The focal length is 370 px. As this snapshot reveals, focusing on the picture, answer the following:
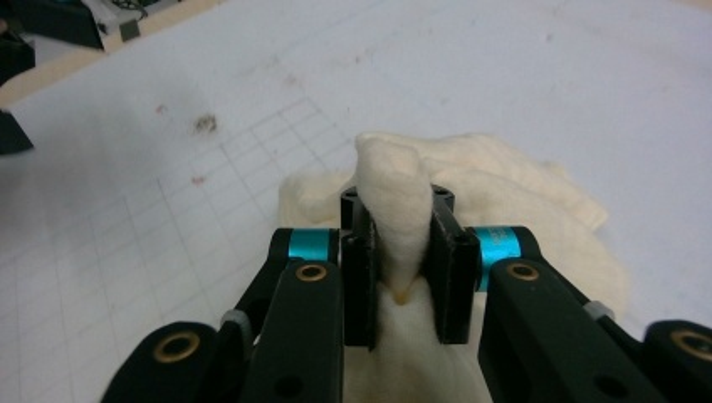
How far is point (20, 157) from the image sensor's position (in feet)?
0.933

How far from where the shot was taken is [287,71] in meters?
0.292

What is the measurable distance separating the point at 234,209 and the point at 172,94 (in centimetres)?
14.6

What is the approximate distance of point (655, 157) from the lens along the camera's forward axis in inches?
7.54

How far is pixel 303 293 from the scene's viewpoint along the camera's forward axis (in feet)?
0.207

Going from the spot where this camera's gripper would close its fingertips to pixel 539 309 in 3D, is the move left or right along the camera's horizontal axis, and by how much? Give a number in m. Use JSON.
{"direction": "right", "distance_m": 0.021}

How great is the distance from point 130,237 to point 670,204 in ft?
0.966

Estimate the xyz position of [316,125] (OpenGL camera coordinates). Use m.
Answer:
(-0.026, 0.053, -0.250)

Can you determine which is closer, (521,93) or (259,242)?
(259,242)

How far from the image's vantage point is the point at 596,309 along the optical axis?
65 millimetres

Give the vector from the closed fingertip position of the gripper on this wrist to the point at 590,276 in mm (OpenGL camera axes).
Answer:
(82, -20, -28)

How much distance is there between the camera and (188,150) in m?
0.257

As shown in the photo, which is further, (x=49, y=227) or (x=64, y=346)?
(x=49, y=227)

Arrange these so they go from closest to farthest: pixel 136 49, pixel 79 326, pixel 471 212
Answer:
pixel 471 212 < pixel 79 326 < pixel 136 49

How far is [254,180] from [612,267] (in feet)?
0.629

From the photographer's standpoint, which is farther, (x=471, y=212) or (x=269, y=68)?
(x=269, y=68)

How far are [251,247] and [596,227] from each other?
6.91 inches

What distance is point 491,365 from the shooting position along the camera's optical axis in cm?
6.8

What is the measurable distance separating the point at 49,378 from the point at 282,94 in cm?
21.6

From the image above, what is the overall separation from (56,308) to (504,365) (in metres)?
0.237

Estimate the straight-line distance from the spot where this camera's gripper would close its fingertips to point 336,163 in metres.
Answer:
0.121

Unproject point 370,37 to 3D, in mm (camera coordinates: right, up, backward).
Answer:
(13, 136, -300)

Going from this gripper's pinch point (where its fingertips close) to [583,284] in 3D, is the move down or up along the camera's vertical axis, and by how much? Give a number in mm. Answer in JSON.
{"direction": "down", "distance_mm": 23}

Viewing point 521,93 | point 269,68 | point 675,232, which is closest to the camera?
point 675,232

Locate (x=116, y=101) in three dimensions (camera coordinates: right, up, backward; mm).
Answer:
(-203, 86, -308)

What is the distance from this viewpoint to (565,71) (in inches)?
9.40

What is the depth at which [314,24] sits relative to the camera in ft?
1.073
